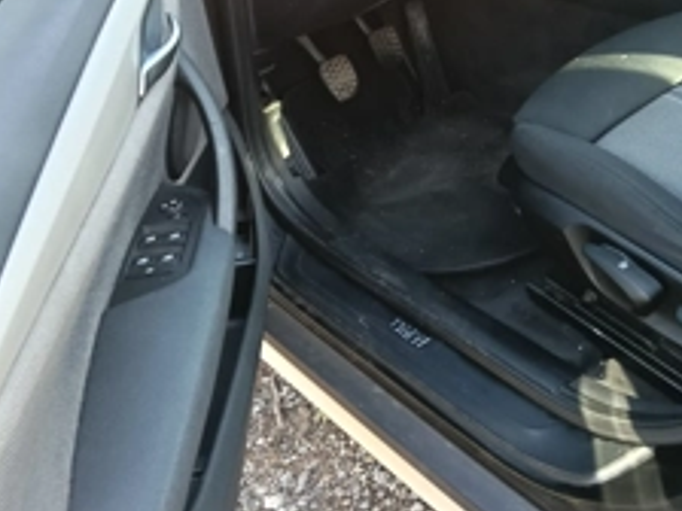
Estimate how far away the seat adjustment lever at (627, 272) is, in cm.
113.8
